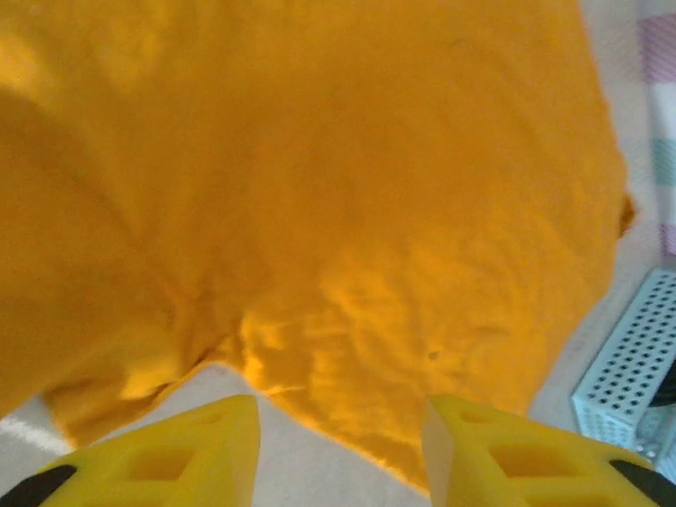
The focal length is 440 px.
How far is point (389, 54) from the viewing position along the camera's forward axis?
0.909 ft

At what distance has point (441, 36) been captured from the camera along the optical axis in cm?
30.0

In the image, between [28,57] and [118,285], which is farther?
[118,285]

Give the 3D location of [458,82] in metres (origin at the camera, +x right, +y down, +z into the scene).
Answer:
(0.088, -0.125, 0.321)

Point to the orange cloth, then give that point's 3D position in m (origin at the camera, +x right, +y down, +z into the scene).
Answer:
(321, 205), at (-0.010, -0.029, 0.270)

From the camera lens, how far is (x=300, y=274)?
0.272 m

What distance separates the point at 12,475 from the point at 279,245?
169 mm

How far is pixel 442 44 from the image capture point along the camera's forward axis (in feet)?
0.994

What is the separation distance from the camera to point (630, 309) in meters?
0.664

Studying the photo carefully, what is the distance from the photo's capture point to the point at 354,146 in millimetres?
277

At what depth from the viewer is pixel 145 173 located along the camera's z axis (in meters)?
0.206

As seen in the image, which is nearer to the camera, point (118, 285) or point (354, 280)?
point (118, 285)

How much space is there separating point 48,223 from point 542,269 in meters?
0.435

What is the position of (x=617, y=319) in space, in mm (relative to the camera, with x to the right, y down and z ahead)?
(419, 99, 657)

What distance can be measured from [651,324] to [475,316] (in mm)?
401

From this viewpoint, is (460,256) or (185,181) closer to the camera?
(185,181)

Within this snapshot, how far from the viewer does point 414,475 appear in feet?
1.327

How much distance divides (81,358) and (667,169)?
730 mm
